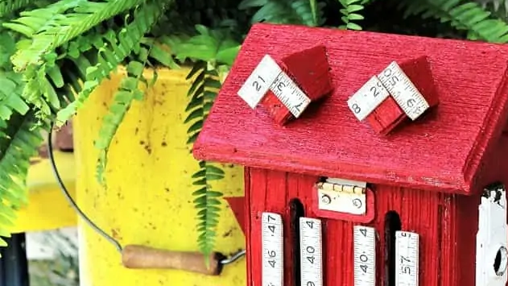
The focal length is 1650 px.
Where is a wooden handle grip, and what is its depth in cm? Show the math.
Position in the image: (170, 260)
Opposite edges: (121, 254), (220, 265)
Size in pixels = sqrt((220 - 121)^2 + (265 - 254)^2) = 100 px
Real size ≈ 9.1 cm
Depth = focal length * real size / size in pixels = 1650 * 9.1 / 100 = 150.2 cm
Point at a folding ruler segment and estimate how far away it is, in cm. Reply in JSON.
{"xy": [406, 284], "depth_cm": 125.6}
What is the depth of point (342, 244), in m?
1.283
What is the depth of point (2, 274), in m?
2.087
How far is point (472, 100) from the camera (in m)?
1.217
